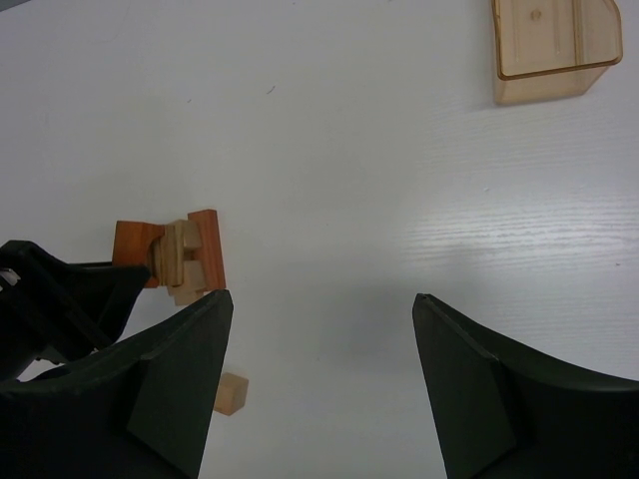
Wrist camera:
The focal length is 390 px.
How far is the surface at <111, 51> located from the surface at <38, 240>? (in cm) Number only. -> 27.2
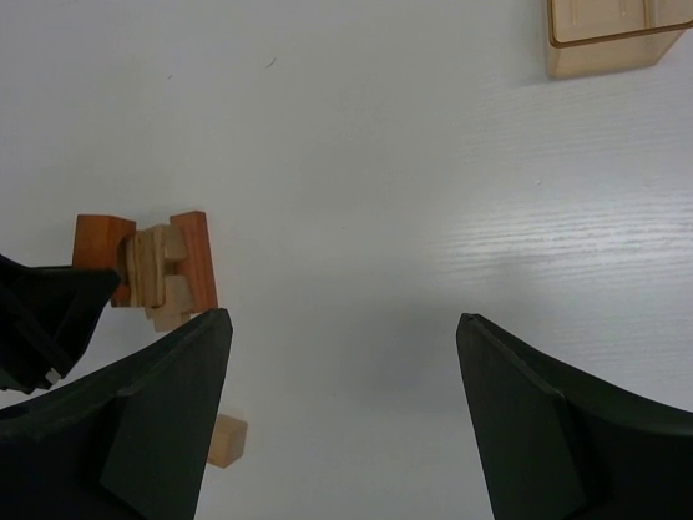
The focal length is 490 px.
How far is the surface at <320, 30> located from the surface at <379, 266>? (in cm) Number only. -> 20.5
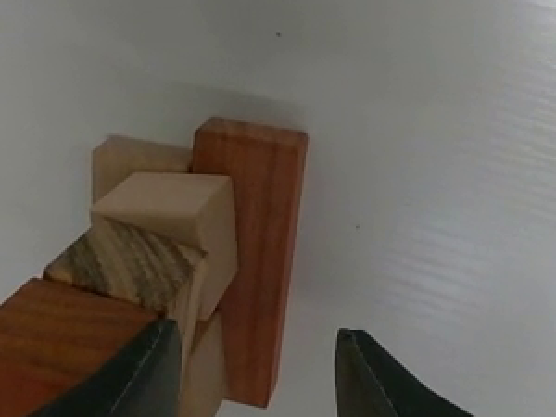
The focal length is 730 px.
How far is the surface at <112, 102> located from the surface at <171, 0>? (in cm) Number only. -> 3.6
